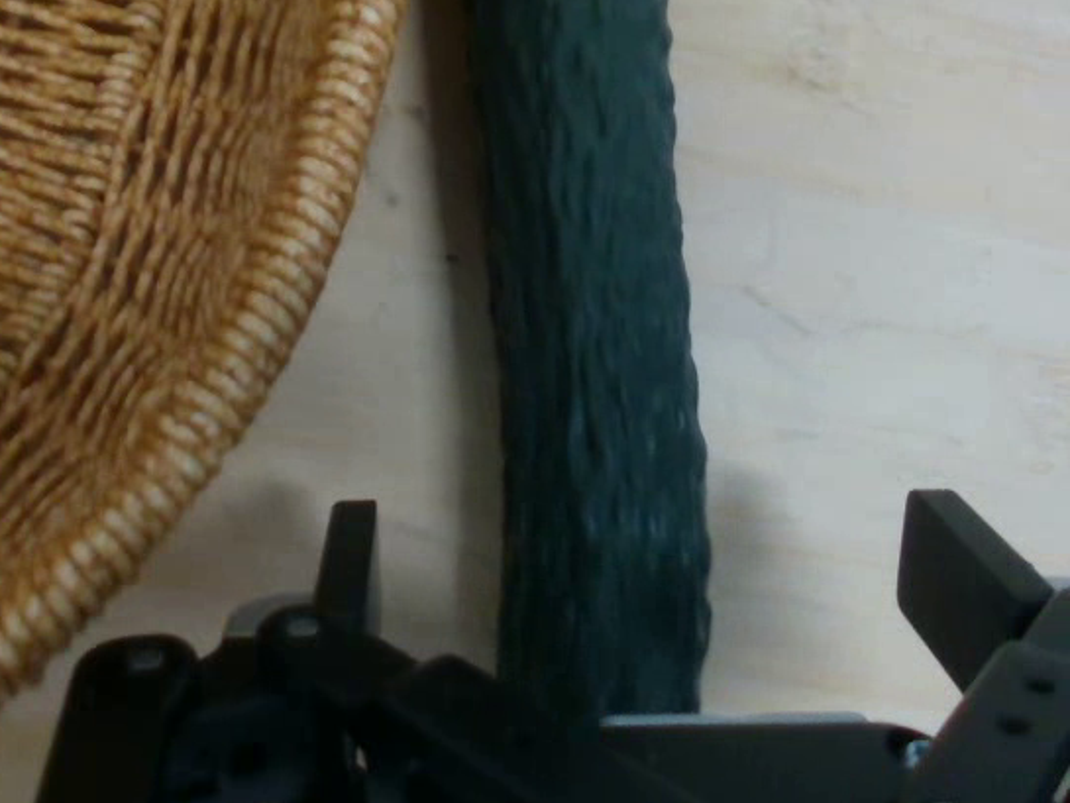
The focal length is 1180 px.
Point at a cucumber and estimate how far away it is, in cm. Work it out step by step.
Position in the image: (591, 279)
Endpoints: (493, 325), (687, 316)
Size in the image = sqrt((687 - 493)**2 + (325 - 316)**2) = 194 px
Actual size ~ 3.4 cm
Distance = focal length * actual size / size in the image = 1180 * 3.4 / 194 = 20.7 cm
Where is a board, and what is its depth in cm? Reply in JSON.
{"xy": [874, 222], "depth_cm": 24.9}
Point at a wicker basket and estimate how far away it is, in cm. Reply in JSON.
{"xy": [50, 279], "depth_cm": 21.3}
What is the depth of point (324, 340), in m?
0.228
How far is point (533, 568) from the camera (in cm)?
19.8
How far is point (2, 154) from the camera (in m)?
0.216
